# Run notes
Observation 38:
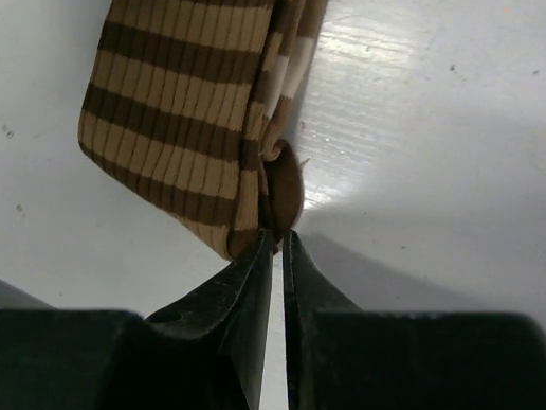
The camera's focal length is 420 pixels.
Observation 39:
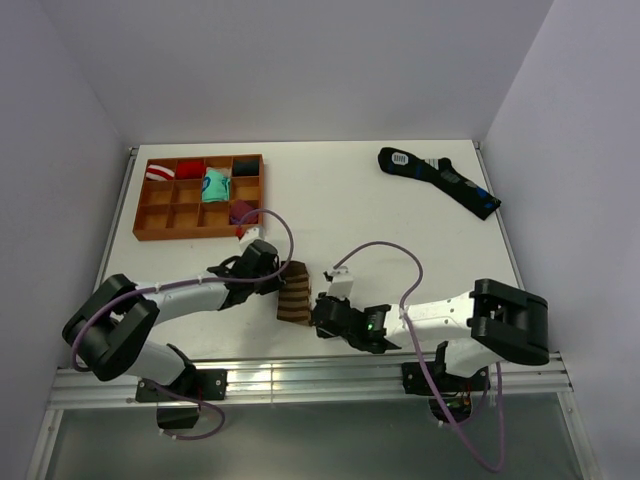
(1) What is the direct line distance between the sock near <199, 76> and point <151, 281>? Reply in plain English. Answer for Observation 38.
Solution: It comes to 3.9 inches.
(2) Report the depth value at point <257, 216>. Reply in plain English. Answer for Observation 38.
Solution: 6.1 inches or so.
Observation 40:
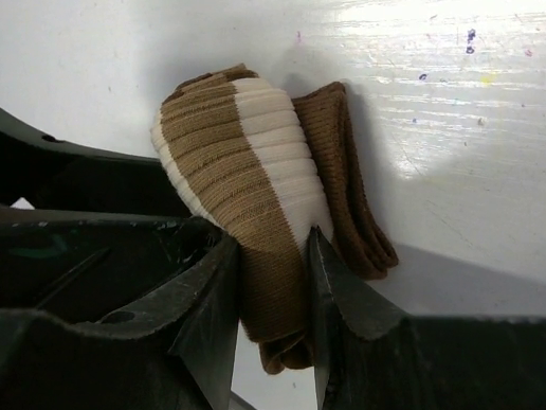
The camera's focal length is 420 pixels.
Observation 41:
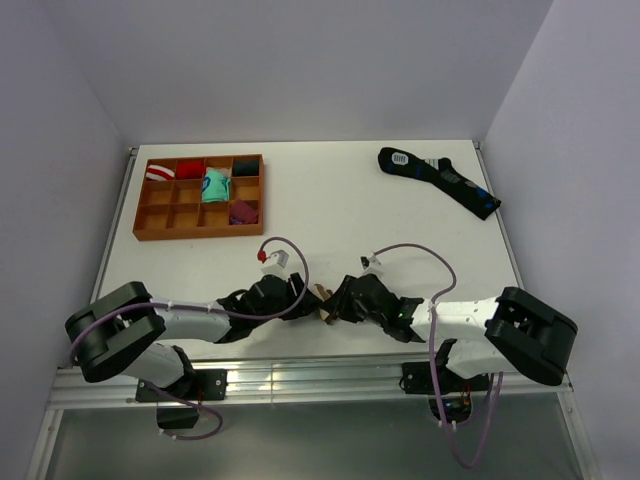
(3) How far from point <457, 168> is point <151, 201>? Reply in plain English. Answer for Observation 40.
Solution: Around 5.1 inches.
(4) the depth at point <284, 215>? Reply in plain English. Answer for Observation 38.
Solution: Close to 6.4 inches.
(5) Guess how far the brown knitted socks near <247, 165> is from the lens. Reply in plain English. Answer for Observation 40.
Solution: About 5.1 inches.
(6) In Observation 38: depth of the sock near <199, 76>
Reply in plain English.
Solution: Roughly 6.0 inches from the viewpoint.
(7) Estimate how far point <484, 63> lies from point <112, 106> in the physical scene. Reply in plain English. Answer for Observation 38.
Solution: Just about 5.4 inches.
